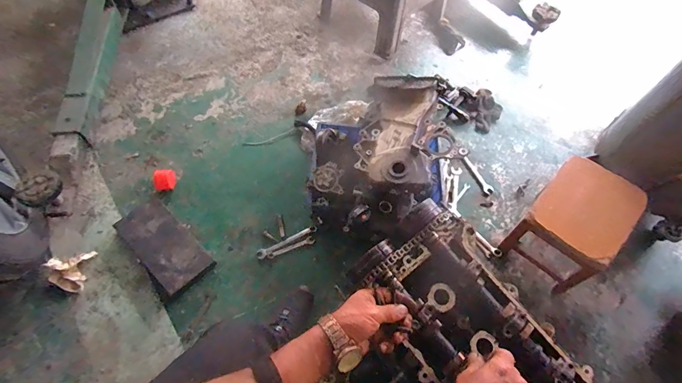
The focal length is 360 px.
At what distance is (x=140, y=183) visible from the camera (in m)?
1.243

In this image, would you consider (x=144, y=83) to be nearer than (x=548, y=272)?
No

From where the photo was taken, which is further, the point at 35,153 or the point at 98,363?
the point at 35,153

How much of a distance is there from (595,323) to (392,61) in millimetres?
1187

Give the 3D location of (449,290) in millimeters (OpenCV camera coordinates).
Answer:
(162, 147, 539)

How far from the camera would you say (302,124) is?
1393 mm

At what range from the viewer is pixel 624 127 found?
122.6 cm

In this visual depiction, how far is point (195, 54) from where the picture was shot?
1.592 metres

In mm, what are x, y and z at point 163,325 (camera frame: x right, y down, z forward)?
(-497, 377, 1013)

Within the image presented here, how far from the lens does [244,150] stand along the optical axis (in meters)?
1.338

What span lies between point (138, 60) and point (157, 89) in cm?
25.0

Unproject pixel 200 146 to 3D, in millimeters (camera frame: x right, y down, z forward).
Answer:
(-521, -169, 1342)

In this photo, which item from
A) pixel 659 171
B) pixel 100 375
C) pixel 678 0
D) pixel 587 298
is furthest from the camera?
pixel 678 0

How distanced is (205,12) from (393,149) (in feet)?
4.040

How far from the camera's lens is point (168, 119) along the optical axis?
140.2 centimetres

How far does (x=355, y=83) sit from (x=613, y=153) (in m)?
0.979

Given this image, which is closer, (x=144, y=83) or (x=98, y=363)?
(x=98, y=363)

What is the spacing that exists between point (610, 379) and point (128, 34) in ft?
6.969

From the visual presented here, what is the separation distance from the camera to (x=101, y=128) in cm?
134.1

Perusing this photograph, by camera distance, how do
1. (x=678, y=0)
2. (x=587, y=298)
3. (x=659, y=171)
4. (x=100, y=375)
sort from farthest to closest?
(x=678, y=0) > (x=659, y=171) > (x=587, y=298) > (x=100, y=375)

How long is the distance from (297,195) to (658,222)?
1179 mm

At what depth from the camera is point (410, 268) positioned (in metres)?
0.552

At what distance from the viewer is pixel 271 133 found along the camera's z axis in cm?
137.5
